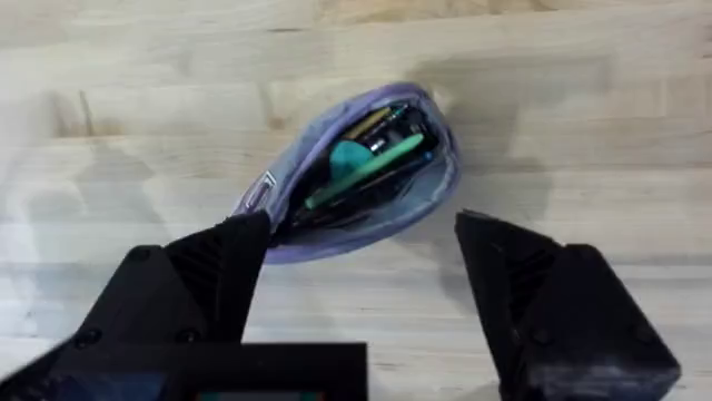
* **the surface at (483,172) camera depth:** 14.7 in
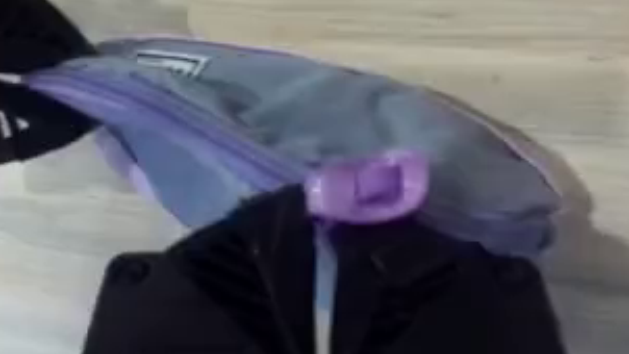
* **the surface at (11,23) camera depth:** 11.4 in
